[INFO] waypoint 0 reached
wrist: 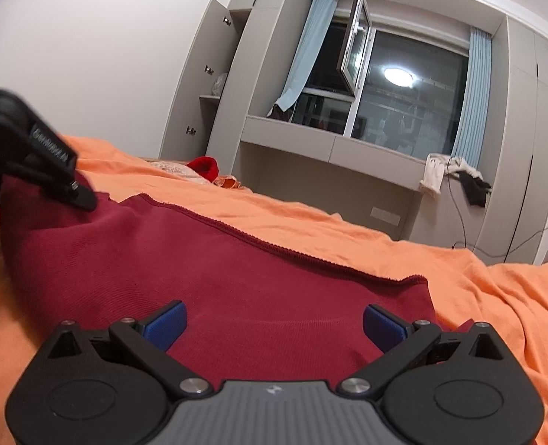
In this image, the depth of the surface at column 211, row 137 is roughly 7.1 feet.
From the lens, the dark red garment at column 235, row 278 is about 0.8 feet away.
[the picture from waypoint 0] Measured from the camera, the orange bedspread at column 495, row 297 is 1.1 feet away.
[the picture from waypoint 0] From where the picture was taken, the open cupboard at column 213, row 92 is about 7.5 feet away.
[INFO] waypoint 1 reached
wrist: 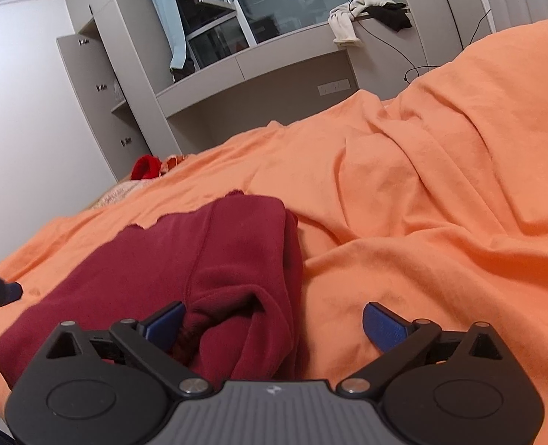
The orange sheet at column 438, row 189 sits 0.7 feet from the camera.
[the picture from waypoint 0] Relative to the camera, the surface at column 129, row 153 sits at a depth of 6.0 feet.
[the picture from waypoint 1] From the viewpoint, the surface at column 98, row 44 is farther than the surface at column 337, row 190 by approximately 5.1 feet.
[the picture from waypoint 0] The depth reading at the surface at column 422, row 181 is 5.2 feet.
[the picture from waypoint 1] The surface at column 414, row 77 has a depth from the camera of 4.5 feet.
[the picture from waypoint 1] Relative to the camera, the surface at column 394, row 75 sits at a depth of 4.7 feet.
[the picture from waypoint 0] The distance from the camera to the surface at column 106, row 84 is 4.7 feet.
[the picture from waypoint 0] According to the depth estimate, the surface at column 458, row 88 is 7.0 feet from the camera.
